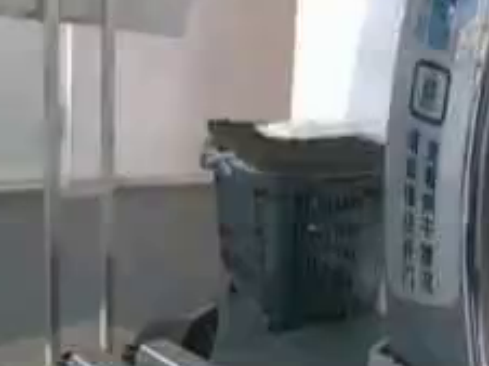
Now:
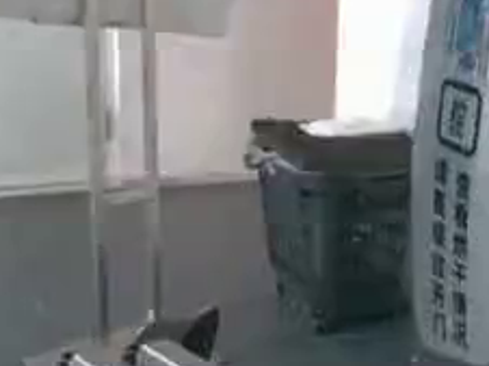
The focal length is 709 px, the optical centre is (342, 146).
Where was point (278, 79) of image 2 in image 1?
[233, 81]
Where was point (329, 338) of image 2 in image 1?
[281, 337]
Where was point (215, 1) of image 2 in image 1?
[175, 0]
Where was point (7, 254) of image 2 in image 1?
out of view
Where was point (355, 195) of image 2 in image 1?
[309, 197]
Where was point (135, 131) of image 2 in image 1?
[91, 128]
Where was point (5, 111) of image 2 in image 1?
out of view
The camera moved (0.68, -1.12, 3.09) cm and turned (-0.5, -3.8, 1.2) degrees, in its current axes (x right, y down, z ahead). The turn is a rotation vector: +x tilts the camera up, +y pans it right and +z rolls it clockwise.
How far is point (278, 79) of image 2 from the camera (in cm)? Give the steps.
In image 1: (233, 81)
Lens distortion: small
Corrected for the turn = (233, 81) rotated by (0.5, 3.8, -1.2) degrees = (279, 77)
Shift in y = 77 - 79 = -2 px, too small to triangulate
Depth: about 325.4 cm
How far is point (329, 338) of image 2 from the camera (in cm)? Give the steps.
In image 1: (281, 337)
Lens distortion: small
Corrected for the turn = (281, 337) rotated by (0.5, 3.8, -1.2) degrees = (332, 330)
Shift in y = 330 - 338 = -8 px, too small to triangulate
Depth: about 153.3 cm
